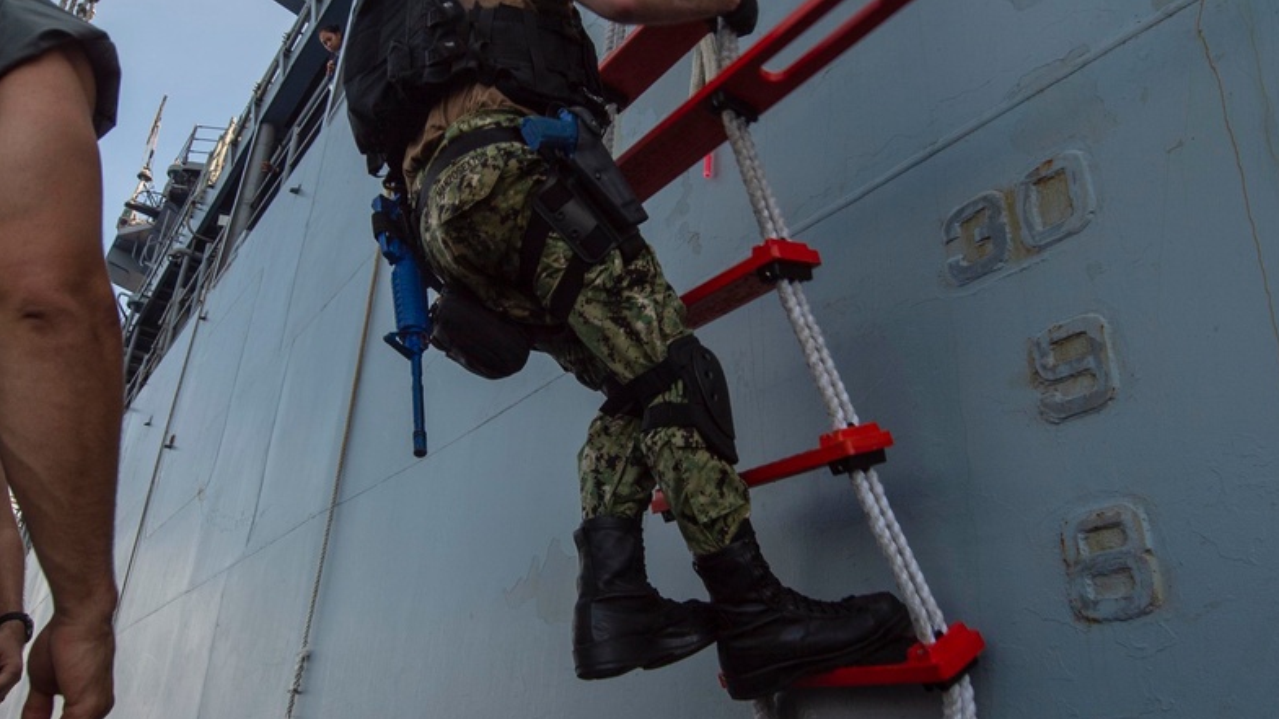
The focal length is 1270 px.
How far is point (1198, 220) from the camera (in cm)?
167.2
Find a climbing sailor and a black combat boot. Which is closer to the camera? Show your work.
Climbing sailor: pixel (588, 282), depth ≈ 202.4 cm
Black combat boot: pixel (791, 625), depth ≈ 178.3 cm
Depths: 178.3 < 202.4
Closer: black combat boot
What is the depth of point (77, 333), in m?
1.338
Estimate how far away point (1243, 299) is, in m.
1.594
